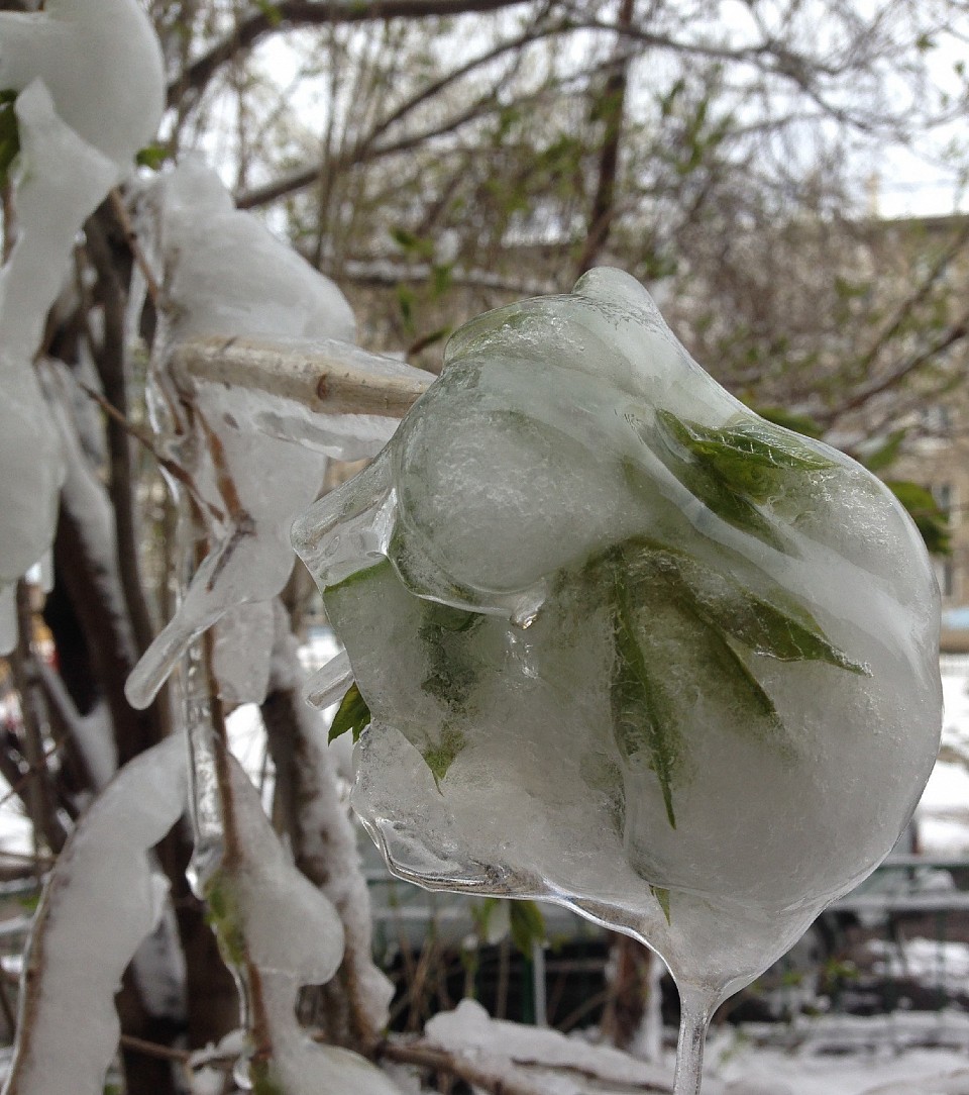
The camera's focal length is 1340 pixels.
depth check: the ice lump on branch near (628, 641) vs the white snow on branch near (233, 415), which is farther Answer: The white snow on branch is further away.
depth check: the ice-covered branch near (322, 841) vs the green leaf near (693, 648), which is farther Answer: The ice-covered branch is further away.
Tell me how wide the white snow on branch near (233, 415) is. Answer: About 6.9 centimeters.
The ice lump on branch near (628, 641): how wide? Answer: 11.0 centimeters
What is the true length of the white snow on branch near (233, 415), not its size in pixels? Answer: 15.3 centimeters or so.
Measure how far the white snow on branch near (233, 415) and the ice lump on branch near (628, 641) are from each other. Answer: About 17.2 centimeters apart.
